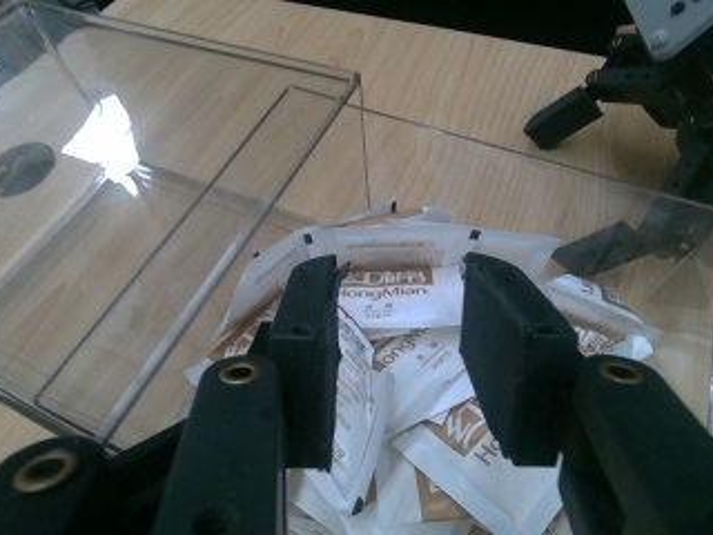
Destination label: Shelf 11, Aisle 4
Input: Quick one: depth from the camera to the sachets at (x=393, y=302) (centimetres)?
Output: roughly 19.0 cm
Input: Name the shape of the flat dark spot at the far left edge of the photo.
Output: Oval
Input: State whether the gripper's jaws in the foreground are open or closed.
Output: The jaws are open, with a gap between them.
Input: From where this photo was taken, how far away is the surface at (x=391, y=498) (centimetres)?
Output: roughly 15.2 cm
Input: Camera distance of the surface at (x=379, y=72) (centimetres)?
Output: roughly 36.7 cm
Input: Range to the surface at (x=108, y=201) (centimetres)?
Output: roughly 30.9 cm
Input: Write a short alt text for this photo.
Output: Black gripper jaws hover over a pile of white and brown printed packets in a clear container.
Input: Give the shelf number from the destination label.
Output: Shelf 11
